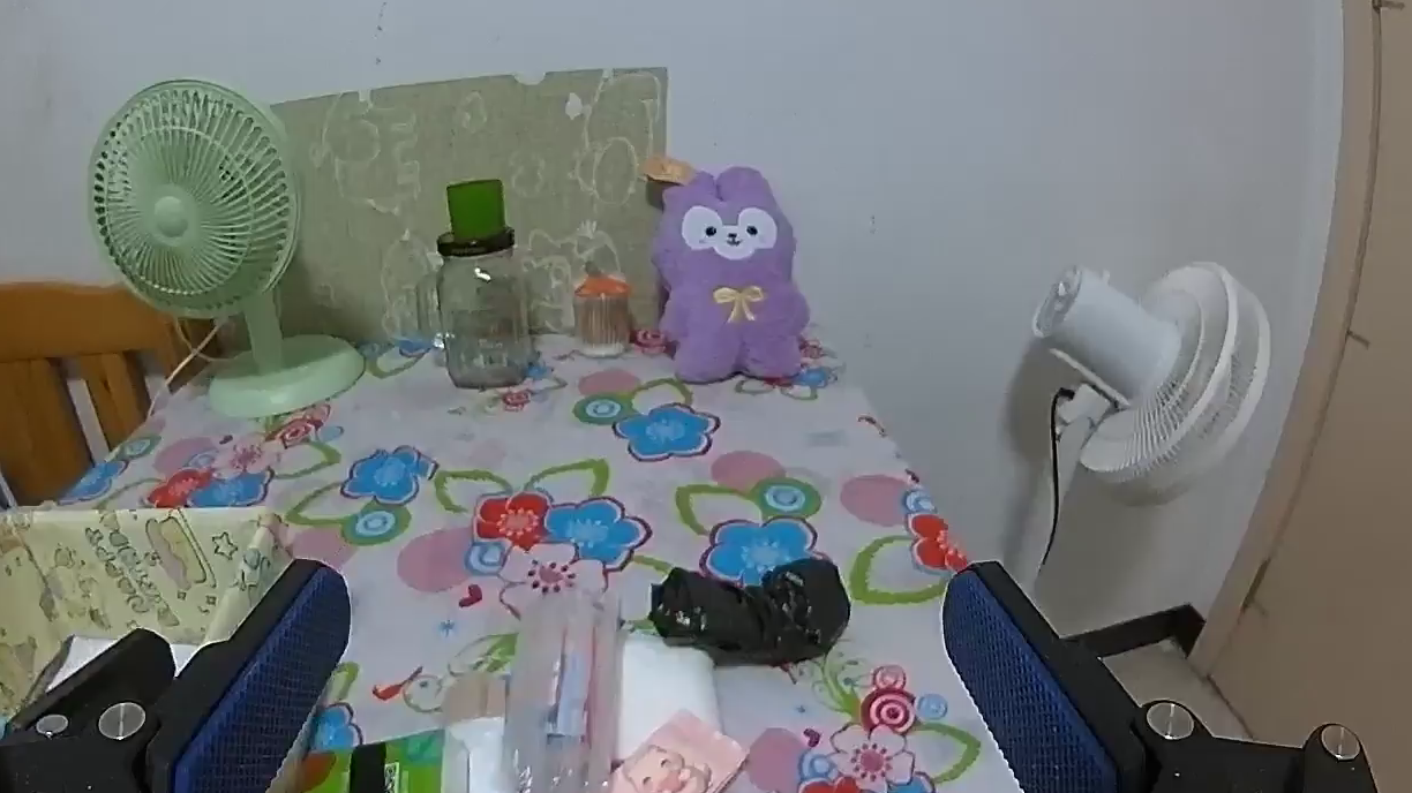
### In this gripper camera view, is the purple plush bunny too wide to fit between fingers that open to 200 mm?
No.

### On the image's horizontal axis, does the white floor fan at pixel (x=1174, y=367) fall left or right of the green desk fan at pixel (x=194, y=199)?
Right.

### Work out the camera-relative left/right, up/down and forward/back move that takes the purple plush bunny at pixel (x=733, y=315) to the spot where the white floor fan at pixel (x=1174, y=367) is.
Right 474 mm / down 47 mm / back 40 mm.

